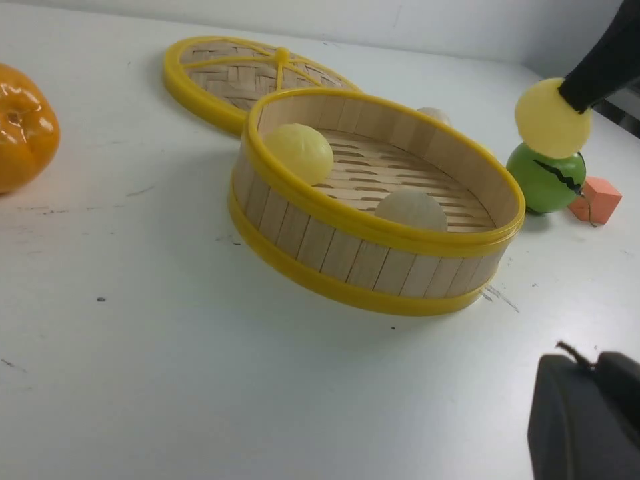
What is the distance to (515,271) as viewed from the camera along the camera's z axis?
49.9 cm

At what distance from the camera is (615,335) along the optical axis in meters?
0.463

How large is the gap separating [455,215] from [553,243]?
13.8cm

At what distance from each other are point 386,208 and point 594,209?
1.017 feet

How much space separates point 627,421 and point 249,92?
1.740 feet

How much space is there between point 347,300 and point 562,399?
306 millimetres

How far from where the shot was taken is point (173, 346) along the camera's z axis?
0.330 meters

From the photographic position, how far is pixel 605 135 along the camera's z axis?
0.933m

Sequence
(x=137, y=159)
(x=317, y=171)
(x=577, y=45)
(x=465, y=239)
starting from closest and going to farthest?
(x=465, y=239)
(x=317, y=171)
(x=137, y=159)
(x=577, y=45)

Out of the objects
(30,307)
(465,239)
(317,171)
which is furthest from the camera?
(317,171)

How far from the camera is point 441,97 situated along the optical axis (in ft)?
2.771

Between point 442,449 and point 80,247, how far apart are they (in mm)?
242

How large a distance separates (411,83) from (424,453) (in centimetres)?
64.0

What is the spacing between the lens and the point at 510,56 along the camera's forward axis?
1.107m

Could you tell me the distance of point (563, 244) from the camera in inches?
22.31

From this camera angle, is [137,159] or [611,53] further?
[137,159]

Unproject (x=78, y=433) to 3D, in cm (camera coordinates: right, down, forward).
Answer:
(-10.7, 8.6, 27.3)

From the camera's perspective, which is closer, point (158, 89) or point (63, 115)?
point (63, 115)

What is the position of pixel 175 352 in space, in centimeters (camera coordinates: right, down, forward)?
(-7.7, 6.0, 32.6)

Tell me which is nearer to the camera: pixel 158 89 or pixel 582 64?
pixel 582 64

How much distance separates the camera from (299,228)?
0.388 meters

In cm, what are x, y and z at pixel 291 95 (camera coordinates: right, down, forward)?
(-2.3, -11.8, 49.4)

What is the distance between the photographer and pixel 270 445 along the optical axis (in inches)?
11.60
